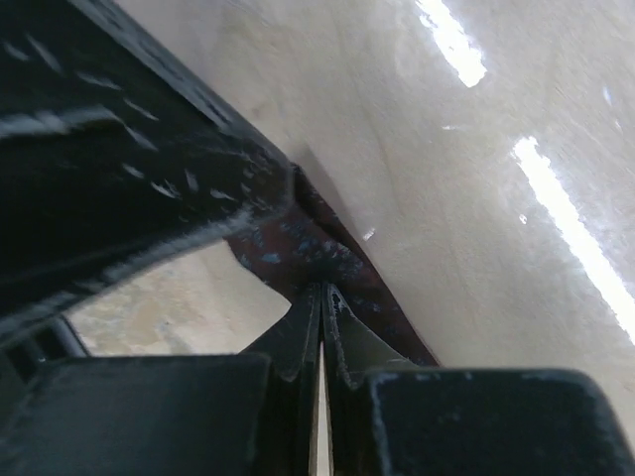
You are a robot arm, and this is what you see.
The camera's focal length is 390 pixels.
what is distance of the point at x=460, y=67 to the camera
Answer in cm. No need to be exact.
Close to 13 cm.
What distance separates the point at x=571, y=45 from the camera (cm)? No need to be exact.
The camera is 12 cm from the point at x=571, y=45.
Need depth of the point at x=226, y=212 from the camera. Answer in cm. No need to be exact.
The point at x=226, y=212 sits about 7 cm away.
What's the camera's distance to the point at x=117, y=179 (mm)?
About 55 mm.
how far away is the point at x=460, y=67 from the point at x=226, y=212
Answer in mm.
It comes to 99 mm.
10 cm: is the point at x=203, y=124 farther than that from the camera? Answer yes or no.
No.
